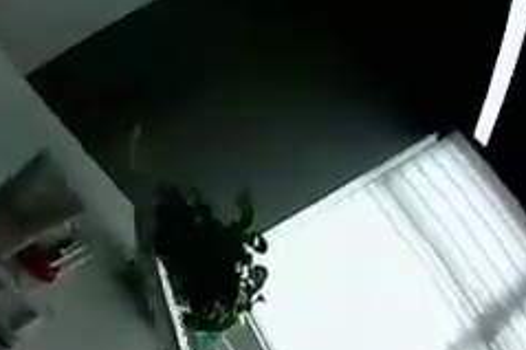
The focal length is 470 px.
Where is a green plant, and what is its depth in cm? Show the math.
Pixel: (210, 252)
Edge pixels: (211, 205), (211, 331)
Apparent span = 331 - 205 = 126 px
Actual span: about 33.0 cm
Depth = focal length * actual span / apparent span = 470 * 33.0 / 126 = 123.1 cm
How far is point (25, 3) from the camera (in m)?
2.491
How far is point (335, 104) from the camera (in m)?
2.852
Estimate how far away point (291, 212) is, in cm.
269.7
